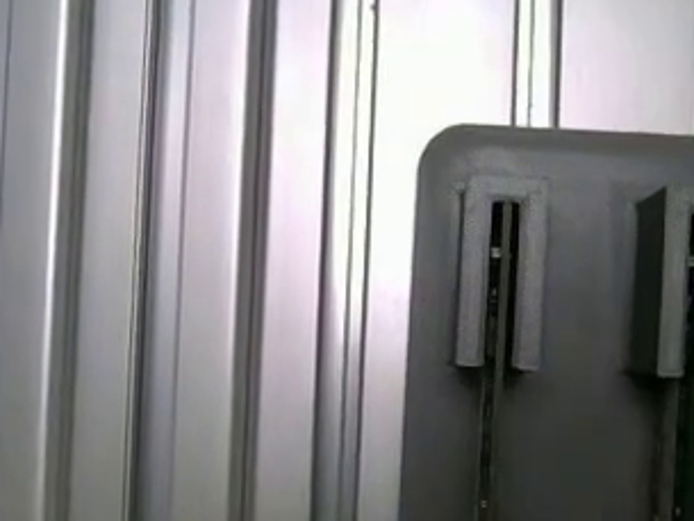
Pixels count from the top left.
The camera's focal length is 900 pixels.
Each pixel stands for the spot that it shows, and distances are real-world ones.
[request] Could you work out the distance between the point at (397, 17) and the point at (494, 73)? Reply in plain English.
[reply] About 0.025 meters apart.
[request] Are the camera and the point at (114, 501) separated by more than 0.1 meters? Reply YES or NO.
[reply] YES
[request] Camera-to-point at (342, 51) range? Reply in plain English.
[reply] The camera is 0.199 meters from the point at (342, 51).
